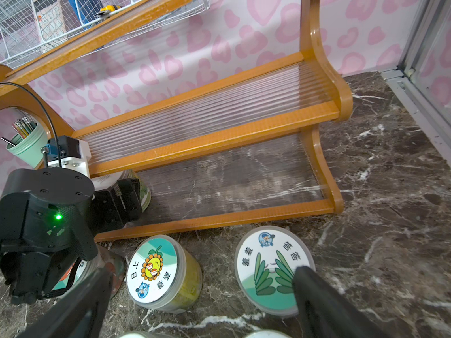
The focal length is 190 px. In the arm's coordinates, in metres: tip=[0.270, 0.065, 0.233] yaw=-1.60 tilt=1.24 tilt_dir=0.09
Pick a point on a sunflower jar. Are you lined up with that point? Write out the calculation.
Sunflower jar: at (162, 270)
Spot straight below the gripper: (258, 331)
Offset right in the picture ≈ -0.103 m
Offset up in the picture ≈ 0.053 m
Picture right, in the arm's axes = (cos(yaw), sin(yaw)) = (cos(-1.60), sin(-1.60)) = (-0.029, -1.000)
Picture up, in the arm's axes = (-sin(yaw), cos(yaw)) = (1.000, -0.029)
Move = offset right · picture right + offset up · picture up = -0.103 · (-0.029, -1.000) + 0.053 · (1.000, -0.029) = (0.056, 0.101) m
Target = tip + move = (0.270, 0.065) + (0.056, 0.101) = (0.326, 0.166) m
Distance to move = √(0.056² + 0.101²) = 0.115 m
Lined up (within 0.02 m)? 0.115 ≥ 0.02, so no
